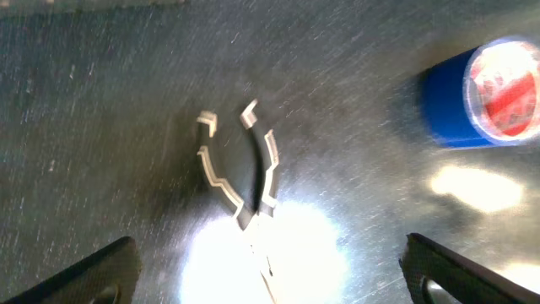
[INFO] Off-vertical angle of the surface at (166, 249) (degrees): 90°
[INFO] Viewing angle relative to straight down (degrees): 16°
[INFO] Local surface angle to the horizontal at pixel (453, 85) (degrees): 86°
